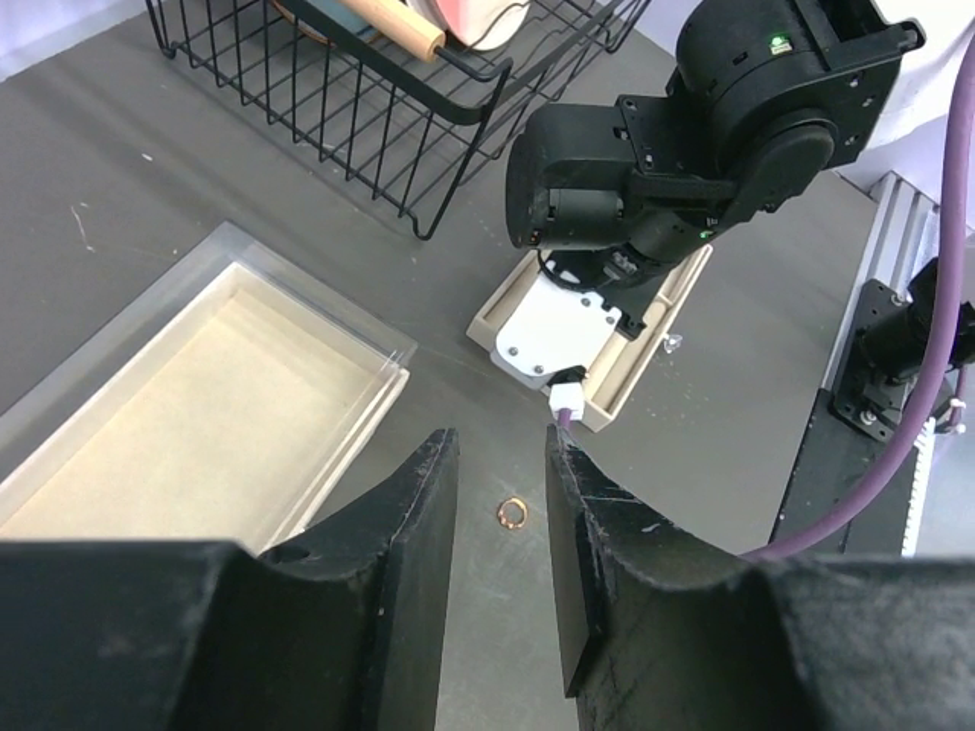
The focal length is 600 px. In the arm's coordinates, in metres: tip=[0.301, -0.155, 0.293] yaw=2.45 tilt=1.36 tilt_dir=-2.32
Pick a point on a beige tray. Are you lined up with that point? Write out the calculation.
Beige tray: pixel (221, 434)
Going straight down, the gripper lands at: (391, 586)
Error right in the picture ≈ -0.112 m
Error up in the picture ≈ 0.074 m
Picture right, in the arm's axes = (cos(yaw), sin(yaw)) = (cos(2.45), sin(2.45)) = (-0.770, 0.638)
Picture up, in the arm's axes = (-sin(yaw), cos(yaw)) = (-0.638, -0.770)
Move = error right × picture right + error up × picture up = -0.112 × (-0.770, 0.638) + 0.074 × (-0.638, -0.770) = (0.039, -0.128) m
Goal = tip + move = (0.301, -0.155) + (0.039, -0.128) = (0.340, -0.283) m
Length of the move = √(0.039² + (-0.128)²) = 0.134 m
Lined up (within 0.02 m)? 0.134 ≥ 0.02, so no
